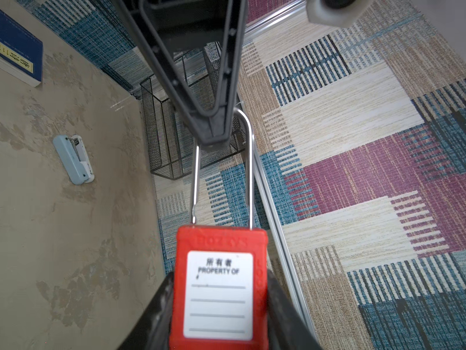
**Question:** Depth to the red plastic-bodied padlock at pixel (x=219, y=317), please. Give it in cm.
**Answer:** About 7.5 cm

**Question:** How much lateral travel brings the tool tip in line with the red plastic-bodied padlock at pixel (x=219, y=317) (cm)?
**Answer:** 0.1 cm to the right

